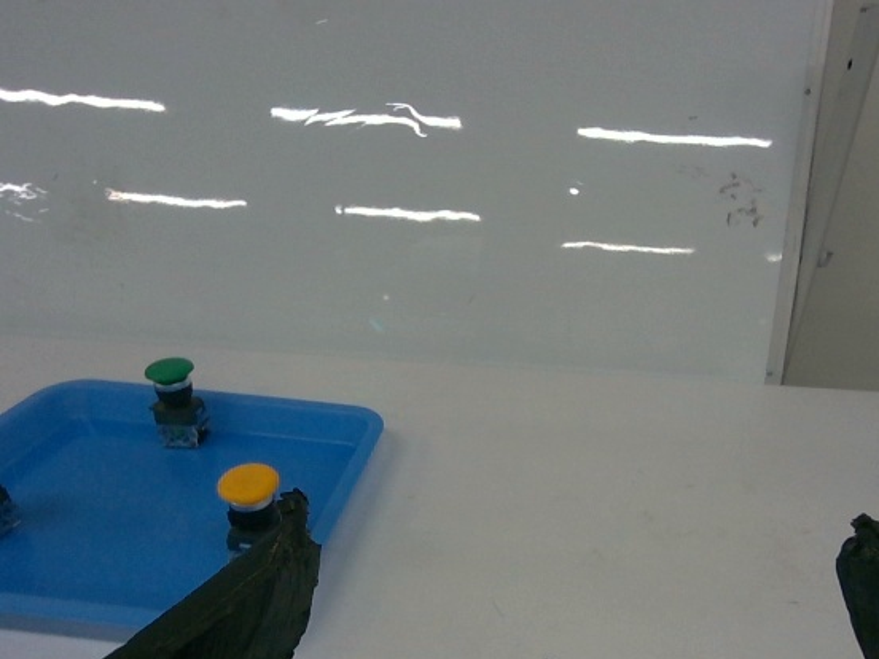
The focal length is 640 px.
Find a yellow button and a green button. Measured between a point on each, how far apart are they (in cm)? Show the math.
Yellow button: at (249, 484), depth ≈ 41.0 cm
Green button: at (167, 370), depth ≈ 52.8 cm
Difference in the image plane ≈ 14.2 cm
Depth difference = 52.8 - 41.0 = 11.8 cm
Total distance = √(difference in the image plane² + depth difference²) = √(14.2² + 11.8²) = 18.5 cm
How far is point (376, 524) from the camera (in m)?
0.49
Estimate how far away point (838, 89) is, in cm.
65.9
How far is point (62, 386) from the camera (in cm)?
58.2
